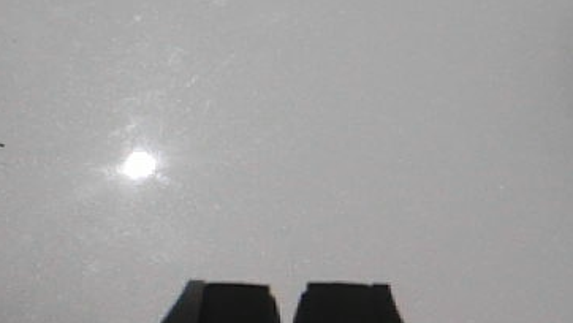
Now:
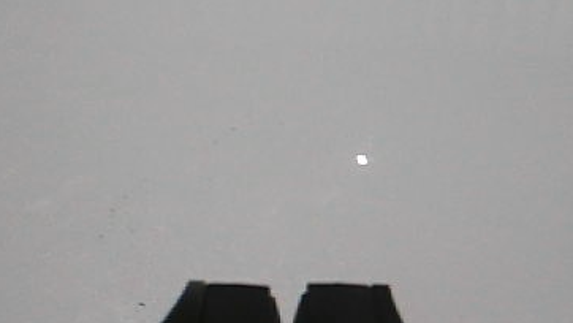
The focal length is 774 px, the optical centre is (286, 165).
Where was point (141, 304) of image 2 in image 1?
[3, 141]
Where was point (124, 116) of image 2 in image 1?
out of view
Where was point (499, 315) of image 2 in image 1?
[419, 152]
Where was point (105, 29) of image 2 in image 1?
out of view
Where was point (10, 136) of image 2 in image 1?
out of view
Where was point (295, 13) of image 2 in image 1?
out of view
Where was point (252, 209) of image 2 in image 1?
[140, 9]
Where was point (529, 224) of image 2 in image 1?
[465, 31]
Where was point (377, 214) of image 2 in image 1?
[291, 17]
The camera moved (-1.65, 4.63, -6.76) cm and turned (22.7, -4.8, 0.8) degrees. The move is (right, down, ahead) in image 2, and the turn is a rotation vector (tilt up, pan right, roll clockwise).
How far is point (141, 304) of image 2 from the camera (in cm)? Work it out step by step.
Same point in image 1: (3, 141)
Lens distortion: small
Without the rotation = (3, 141) rotated by (-22.7, 4.8, -0.8) degrees = (60, 461)
Shift in y = 461 - 304 = 157 px
Pixels from centre = 461 - 165 = 296 px
Depth = (focal length * move down - pixels from centre * move ahead) / shift = (774 * 4.63 - 296 * (-6.76)) / 157 = (3583.62 - (-2000.96)) / 157 = 5584.58 / 157 = 35.6 cm
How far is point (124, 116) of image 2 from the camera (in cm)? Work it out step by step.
Same point in image 1: out of view, so can't triangulate
Estimated depth ~ 48.1 cm
